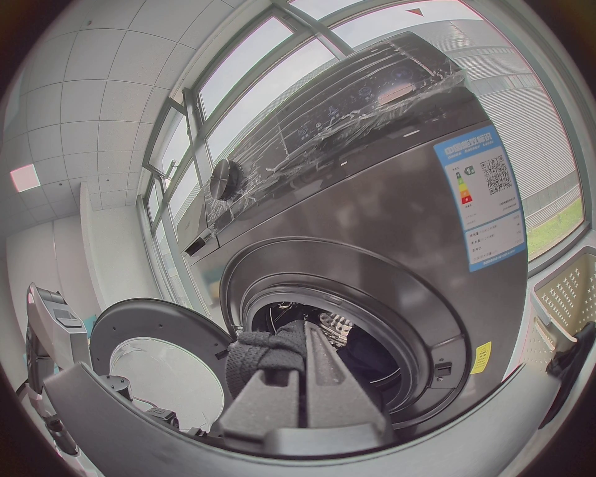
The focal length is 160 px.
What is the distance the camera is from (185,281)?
2130 mm

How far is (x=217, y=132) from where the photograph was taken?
1283mm

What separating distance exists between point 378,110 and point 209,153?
5.858 feet

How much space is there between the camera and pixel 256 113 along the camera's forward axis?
1.04 meters

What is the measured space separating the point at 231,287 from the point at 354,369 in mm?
368

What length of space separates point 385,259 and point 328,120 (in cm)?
13.4

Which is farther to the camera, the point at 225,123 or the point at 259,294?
the point at 225,123

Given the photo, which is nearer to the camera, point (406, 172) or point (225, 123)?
point (406, 172)

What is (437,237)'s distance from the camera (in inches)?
4.15

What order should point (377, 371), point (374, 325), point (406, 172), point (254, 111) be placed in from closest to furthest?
point (406, 172) → point (374, 325) → point (377, 371) → point (254, 111)

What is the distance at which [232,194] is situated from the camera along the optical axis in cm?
20.2

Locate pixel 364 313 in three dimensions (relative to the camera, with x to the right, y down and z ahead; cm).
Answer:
(7.2, 8.1, 15.8)

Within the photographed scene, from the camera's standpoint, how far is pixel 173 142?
173.9cm

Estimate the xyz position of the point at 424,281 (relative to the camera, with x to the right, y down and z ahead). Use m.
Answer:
(0.112, 0.038, 0.118)

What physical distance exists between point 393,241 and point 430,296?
0.07 m

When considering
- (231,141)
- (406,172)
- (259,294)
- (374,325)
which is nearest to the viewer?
(406,172)

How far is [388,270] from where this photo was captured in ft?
0.45

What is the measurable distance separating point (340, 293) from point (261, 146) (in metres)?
0.19

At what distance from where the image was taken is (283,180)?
0.16 m

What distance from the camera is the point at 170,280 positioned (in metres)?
2.76

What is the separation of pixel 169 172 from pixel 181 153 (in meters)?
0.40

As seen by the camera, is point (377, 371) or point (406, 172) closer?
point (406, 172)

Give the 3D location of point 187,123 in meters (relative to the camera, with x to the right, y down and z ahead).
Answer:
(-1.197, -1.252, 1.301)
